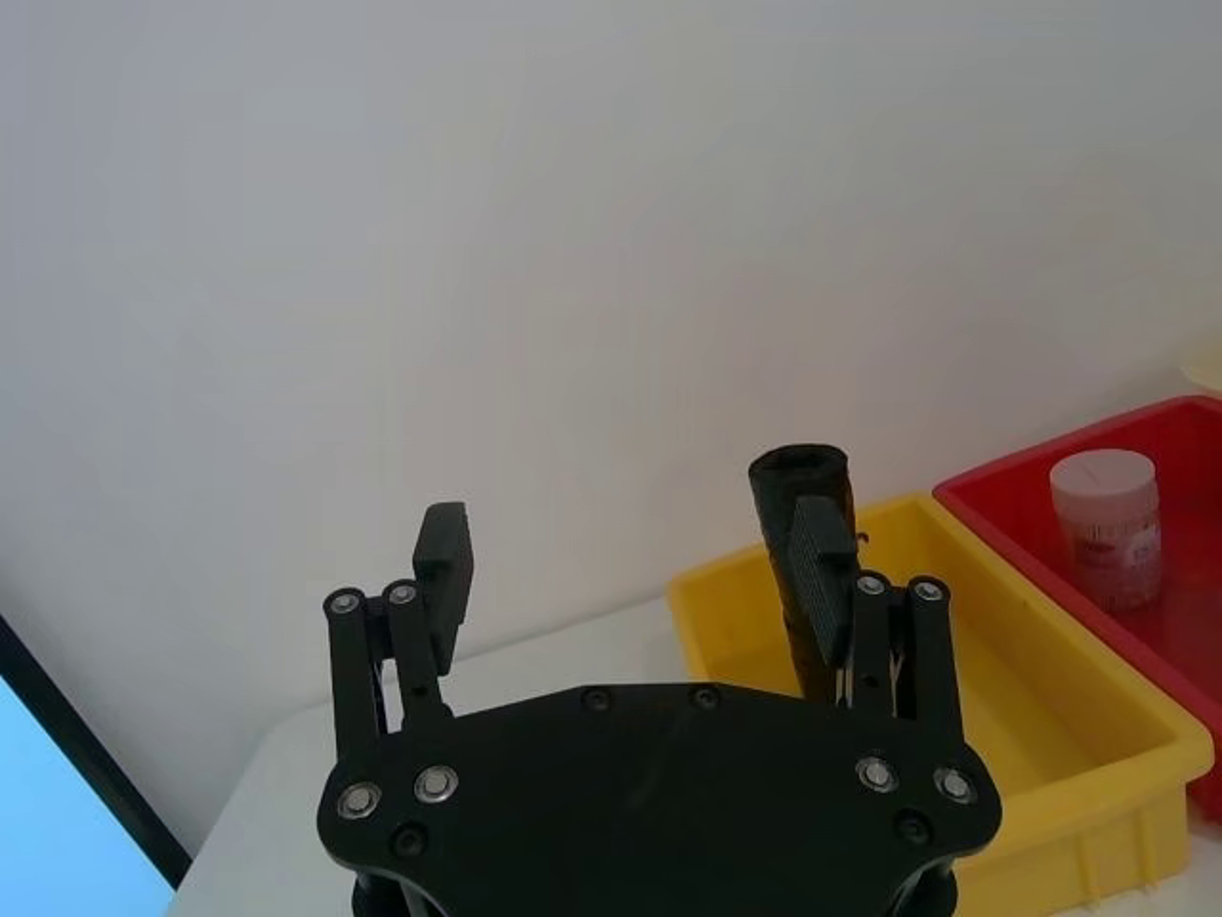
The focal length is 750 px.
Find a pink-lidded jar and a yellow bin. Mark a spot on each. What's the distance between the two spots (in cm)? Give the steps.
Pink-lidded jar: pixel (1104, 488), depth: about 40.4 cm
Yellow bin: pixel (1110, 831), depth: about 27.3 cm
Offset in the image plane: about 14.8 cm
Depth offset = 40.4 - 27.3 = 13.1 cm
Distance = sqrt(offset in the image plane^2 + depth offset^2) = sqrt(14.8^2 + 13.1^2) = 19.8 cm
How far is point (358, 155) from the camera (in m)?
0.456
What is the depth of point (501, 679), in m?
0.563
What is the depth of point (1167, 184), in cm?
53.0
